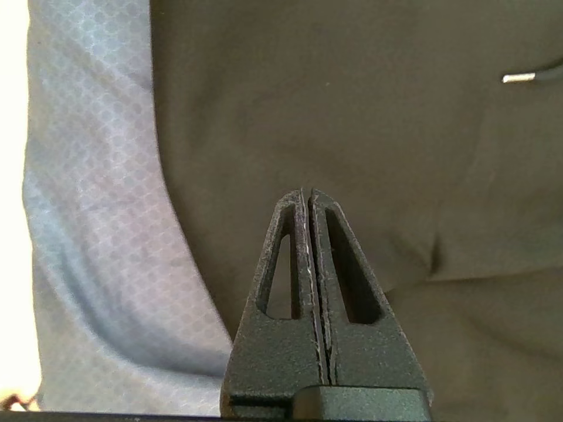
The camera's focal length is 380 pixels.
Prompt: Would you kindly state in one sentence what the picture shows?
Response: The picture shows a black gripper above dark fabric, with a patterned blue-grey fabric along the left side and a thin dark item with a pale tip at the upper right.

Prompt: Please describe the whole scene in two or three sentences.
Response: A black two-fingered gripper, its fingers together, points upward from the bottom of the frame over a wide area of dark fabric. Along the left side runs a band of blue-grey fabric with a fine honeycomb-like pattern, with a very bright area beyond it. Near the upper right edge, a thin dark item with a pale, shiny tip lies against the dark fabric.

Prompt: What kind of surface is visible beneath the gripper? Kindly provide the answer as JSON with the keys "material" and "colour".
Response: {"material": "fabric", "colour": "dark brownish-grey"}

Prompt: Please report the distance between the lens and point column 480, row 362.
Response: 23.6 cm

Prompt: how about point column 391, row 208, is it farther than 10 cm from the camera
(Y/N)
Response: Y

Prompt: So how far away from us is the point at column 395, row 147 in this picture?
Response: 20.5 cm

